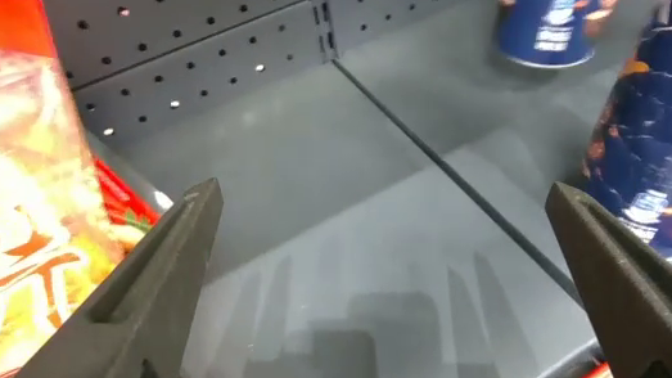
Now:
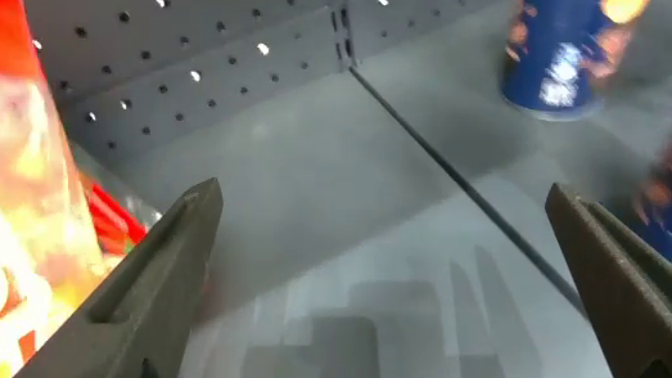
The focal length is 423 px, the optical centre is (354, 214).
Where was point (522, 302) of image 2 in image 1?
[487, 257]
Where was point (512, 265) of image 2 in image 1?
[478, 226]
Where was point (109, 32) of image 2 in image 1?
[109, 25]
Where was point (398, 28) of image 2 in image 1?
[377, 22]
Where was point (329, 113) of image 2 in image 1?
[313, 100]
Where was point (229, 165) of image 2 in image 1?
[221, 148]
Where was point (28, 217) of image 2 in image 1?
[46, 174]
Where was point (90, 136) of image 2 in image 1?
[92, 122]
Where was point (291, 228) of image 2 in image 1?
[278, 201]
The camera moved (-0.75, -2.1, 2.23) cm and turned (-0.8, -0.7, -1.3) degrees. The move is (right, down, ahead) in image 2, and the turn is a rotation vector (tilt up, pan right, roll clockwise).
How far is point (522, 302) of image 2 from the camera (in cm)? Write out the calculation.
In image 1: (487, 257)
Lens distortion: small
Without the rotation = (487, 257) rotated by (0.8, 0.7, 1.3) degrees = (492, 254)
Shift in y = 254 − 302 = -48 px
Pixels from centre = 254 − 214 = 40 px
Depth = (focal length × move down − pixels from centre × move ahead) / shift = (423 × (-2.1) − 40 × 2.23) / (-48) = (-888.3 − 89.2) / (-48) = -977.5 / (-48) = 20.4 cm
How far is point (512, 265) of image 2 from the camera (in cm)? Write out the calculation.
In image 1: (478, 226)
Lens distortion: small
Without the rotation = (478, 226) rotated by (0.8, 0.7, 1.3) degrees = (483, 223)
Shift in y = 223 − 265 = -42 px
Pixels from centre = 223 − 214 = 9 px
Depth = (focal length × move down − pixels from centre × move ahead) / shift = (423 × (-2.1) − 9 × 2.23) / (-42) = (-888.3 − 20.07) / (-42) = -908.37 / (-42) = 21.6 cm
